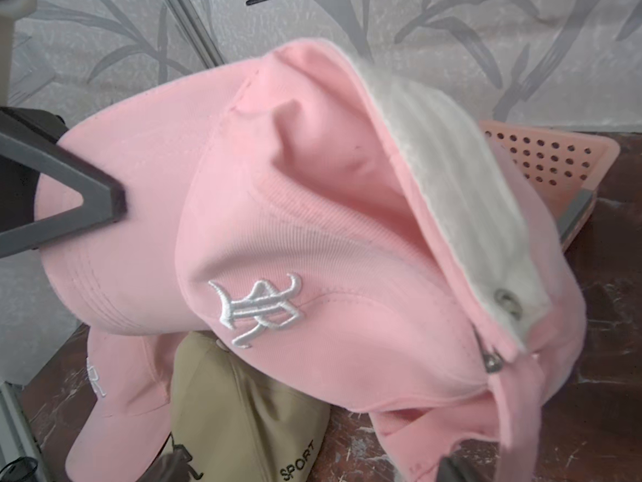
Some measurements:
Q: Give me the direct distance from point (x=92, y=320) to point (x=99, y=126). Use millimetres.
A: Estimated: 102 mm.
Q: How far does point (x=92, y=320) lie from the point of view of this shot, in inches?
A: Roughly 7.9 in.
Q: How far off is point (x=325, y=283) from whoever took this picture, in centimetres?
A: It's roughly 14.7 cm from the lens.
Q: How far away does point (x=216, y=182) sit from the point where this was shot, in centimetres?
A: 14.0 cm or so.
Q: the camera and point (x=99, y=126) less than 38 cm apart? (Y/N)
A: Y
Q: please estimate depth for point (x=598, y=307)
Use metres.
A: Approximately 0.351 m.
